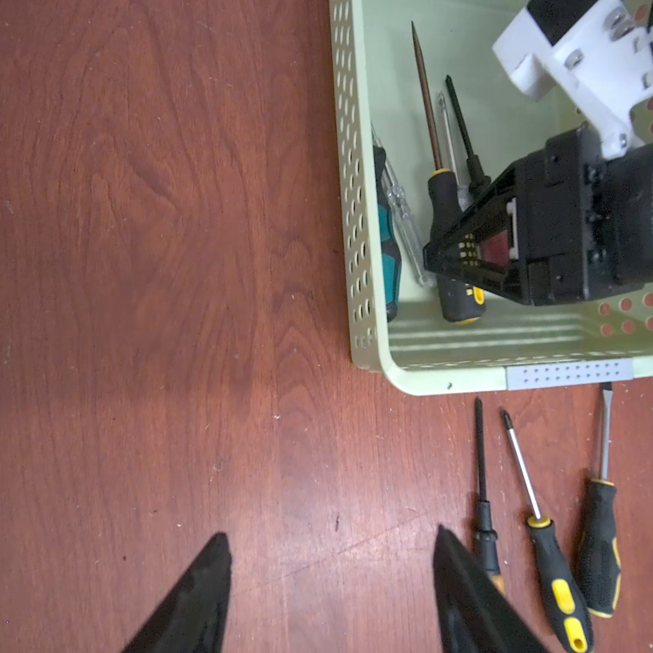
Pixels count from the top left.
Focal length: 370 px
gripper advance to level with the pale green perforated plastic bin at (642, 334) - 15.3cm.
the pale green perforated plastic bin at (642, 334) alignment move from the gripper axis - 20.3cm right, then 2.4cm down.
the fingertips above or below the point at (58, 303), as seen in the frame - Below.
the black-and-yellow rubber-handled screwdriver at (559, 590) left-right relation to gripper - Right.
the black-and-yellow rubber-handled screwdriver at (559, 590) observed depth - 24.5cm.
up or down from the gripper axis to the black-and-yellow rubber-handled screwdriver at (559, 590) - Down.
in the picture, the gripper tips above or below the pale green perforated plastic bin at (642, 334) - Below.
